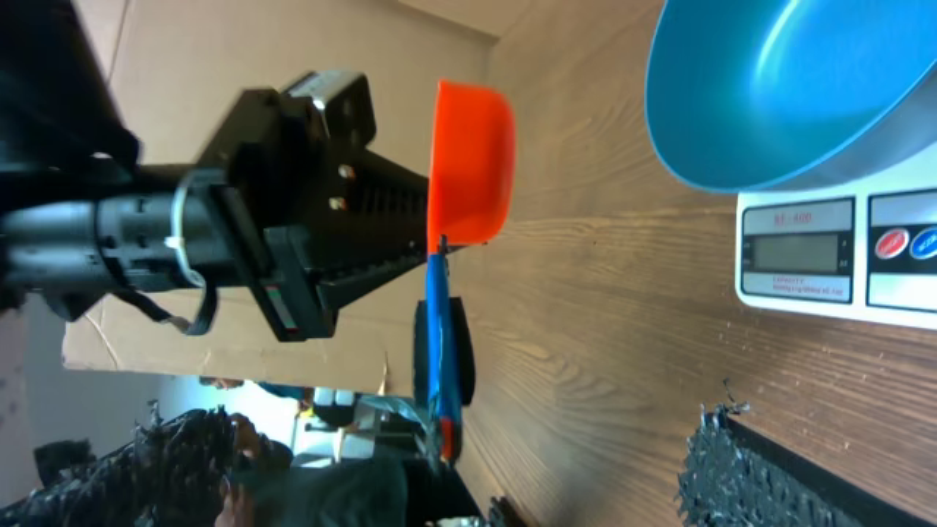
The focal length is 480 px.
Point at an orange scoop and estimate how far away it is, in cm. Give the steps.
Position in the image: (473, 132)
Endpoints: (466, 245), (478, 87)
Apparent size = √((478 − 466)² + (245 − 87)²) = 158 px
True size ≈ 5.5 cm
Depth = focal length × true size ÷ apparent size = 480 × 5.5 ÷ 158 = 16.7 cm
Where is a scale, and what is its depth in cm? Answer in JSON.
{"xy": [838, 242], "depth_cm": 25.0}
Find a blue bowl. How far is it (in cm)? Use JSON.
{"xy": [792, 87], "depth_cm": 26.9}
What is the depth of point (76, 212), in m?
0.182
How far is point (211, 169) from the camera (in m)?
0.160
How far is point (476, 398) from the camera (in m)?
0.748
